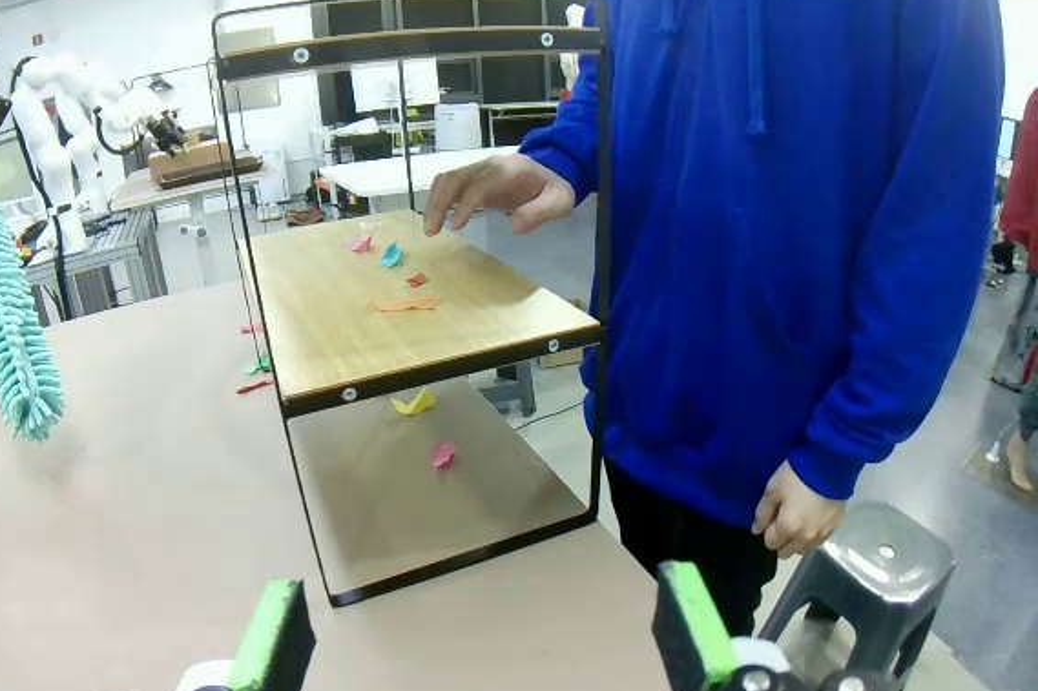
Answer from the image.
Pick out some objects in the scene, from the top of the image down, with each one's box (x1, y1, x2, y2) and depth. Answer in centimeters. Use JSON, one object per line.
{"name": "white table", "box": [482, 100, 560, 146], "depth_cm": 703.4}
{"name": "brown cardboard box", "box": [148, 140, 230, 184], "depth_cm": 229.7}
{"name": "white table", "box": [109, 166, 274, 286], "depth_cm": 225.3}
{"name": "yellow paper scrap", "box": [392, 388, 438, 416], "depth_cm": 67.7}
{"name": "red paper scrap", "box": [432, 441, 458, 470], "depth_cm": 58.7}

